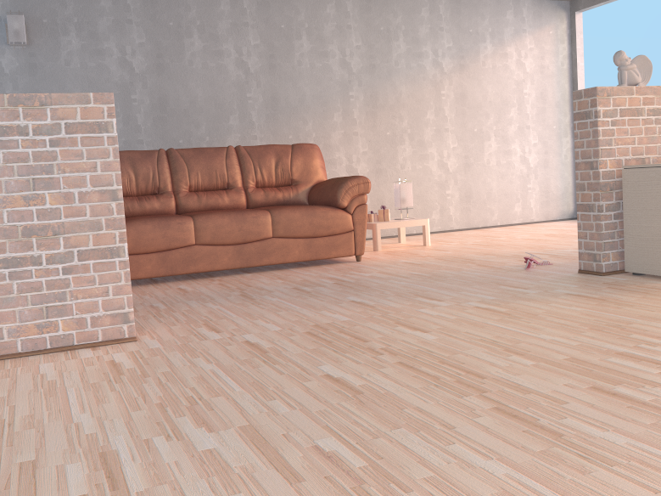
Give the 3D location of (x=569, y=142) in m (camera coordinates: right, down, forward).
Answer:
(2.74, -1.21, 8.54)

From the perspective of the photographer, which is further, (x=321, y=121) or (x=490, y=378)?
(x=321, y=121)

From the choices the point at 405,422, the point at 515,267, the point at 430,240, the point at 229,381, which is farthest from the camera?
the point at 430,240

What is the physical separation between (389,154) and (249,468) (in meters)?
6.21

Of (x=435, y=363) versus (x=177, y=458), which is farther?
(x=435, y=363)

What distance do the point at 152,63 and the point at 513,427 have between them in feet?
18.8

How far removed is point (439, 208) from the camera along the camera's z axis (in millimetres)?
7953

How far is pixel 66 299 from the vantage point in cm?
316

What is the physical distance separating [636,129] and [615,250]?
27.5 inches

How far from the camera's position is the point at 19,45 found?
6.38 meters

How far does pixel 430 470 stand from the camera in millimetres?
1619

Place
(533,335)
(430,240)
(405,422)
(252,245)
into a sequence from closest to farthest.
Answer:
(405,422), (533,335), (252,245), (430,240)

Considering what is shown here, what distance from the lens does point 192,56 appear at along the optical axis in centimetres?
691

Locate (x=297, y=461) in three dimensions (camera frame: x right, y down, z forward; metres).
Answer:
(-0.08, 0.49, 1.73)

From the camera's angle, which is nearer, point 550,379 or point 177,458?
point 177,458

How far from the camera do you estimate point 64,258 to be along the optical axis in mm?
3149

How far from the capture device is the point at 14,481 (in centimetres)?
175

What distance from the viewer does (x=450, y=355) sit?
2.63 meters

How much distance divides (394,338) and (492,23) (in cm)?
599

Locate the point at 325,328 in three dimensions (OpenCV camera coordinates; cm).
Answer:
(-2, 35, 326)

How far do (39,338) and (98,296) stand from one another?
11.2 inches

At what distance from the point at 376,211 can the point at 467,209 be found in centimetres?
110

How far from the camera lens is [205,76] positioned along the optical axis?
22.8 ft
